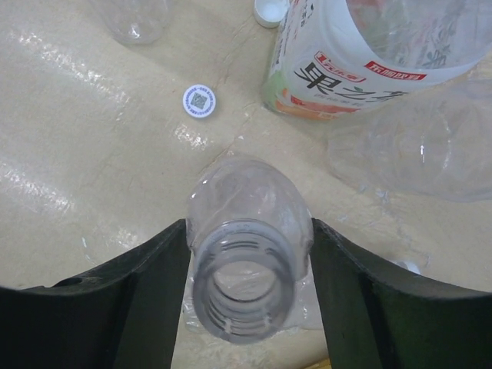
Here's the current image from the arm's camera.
Operator: How wide does the white cap @ (198,98) measure?
1) 13 cm 2) 6 cm 3) 3 cm
Robot: 3) 3 cm
Operator: What distance is the white cap @ (198,98) from the camera at?
1) 26 cm 2) 6 cm 3) 13 cm 4) 3 cm
Robot: 1) 26 cm
